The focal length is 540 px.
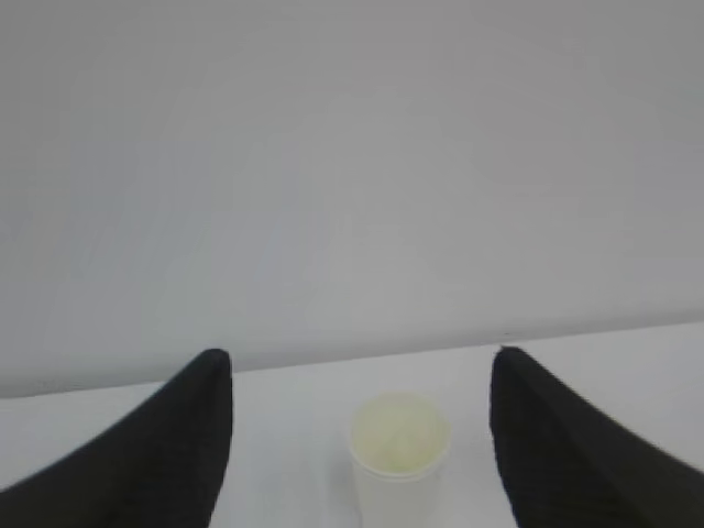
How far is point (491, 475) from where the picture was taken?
1.367 feet

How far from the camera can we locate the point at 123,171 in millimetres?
442

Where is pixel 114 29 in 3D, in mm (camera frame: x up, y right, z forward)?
(153, -167, 384)

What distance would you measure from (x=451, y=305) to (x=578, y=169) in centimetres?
17.6

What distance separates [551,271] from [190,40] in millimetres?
392

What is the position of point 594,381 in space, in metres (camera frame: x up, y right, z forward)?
(-0.126, 0.227, 0.510)

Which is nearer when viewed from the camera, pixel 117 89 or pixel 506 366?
pixel 506 366

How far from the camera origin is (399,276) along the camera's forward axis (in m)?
0.527

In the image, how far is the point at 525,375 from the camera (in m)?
0.099

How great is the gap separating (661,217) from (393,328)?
28.1 cm

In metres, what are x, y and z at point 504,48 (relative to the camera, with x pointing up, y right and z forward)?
(0.152, 0.118, 0.421)

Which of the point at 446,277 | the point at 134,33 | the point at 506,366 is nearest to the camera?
the point at 506,366

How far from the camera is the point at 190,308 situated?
52.1 centimetres

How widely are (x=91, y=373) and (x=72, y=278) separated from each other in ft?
0.375

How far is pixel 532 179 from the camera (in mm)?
486

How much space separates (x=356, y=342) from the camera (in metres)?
0.565

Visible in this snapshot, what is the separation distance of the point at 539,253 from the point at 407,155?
17.5 cm

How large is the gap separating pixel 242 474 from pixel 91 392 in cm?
19.3

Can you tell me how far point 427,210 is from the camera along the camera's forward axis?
0.492m

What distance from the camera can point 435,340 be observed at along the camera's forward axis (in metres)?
0.576

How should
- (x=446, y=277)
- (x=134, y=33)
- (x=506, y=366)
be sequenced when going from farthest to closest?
(x=446, y=277) → (x=134, y=33) → (x=506, y=366)

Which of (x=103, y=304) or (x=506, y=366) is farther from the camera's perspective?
(x=103, y=304)
